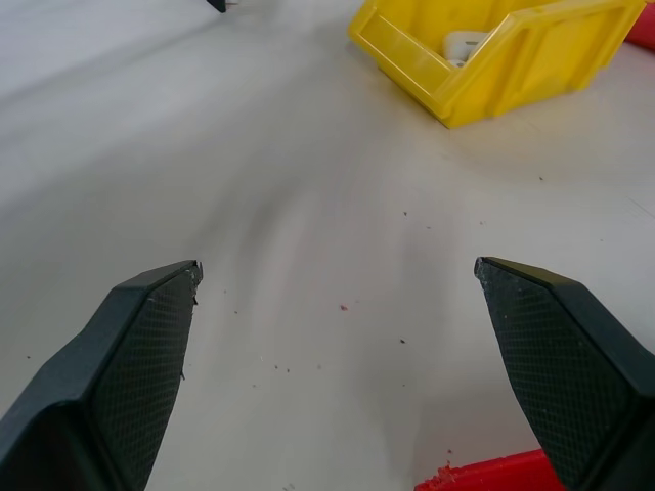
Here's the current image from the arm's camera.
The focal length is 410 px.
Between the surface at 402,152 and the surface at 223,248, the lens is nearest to the surface at 223,248.
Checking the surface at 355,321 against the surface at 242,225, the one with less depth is the surface at 355,321.
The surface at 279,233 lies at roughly 20.1 centimeters from the camera.
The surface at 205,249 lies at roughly 19.4 centimeters from the camera.
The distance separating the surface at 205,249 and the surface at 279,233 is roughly 3.7 centimeters.
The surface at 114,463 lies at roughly 6.1 centimeters from the camera.
